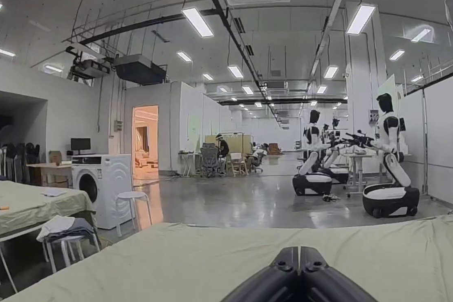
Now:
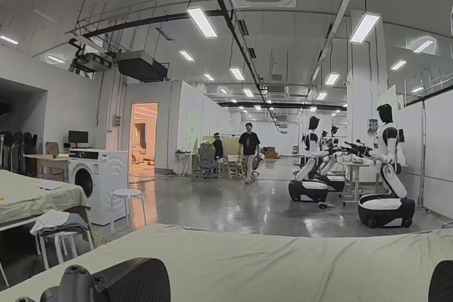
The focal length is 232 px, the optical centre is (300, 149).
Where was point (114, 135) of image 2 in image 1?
[116, 140]
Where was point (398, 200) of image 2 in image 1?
[402, 189]
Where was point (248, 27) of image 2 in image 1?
[244, 24]
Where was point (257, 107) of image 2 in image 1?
[258, 104]
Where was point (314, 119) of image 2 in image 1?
[314, 112]
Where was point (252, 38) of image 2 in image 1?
[249, 35]
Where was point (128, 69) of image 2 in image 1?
[127, 74]
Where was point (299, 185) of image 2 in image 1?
[303, 179]
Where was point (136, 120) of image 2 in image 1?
[138, 124]
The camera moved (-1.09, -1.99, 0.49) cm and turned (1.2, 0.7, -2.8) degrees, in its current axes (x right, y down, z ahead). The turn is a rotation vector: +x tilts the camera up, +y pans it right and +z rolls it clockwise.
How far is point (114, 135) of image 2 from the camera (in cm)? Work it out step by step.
Same point in image 1: (116, 140)
Lens distortion: too large to triangulate
Estimated depth ≈ 613.7 cm
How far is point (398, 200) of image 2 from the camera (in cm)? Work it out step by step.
Same point in image 1: (402, 189)
Lens distortion: too large to triangulate
Estimated depth ≈ 271.4 cm
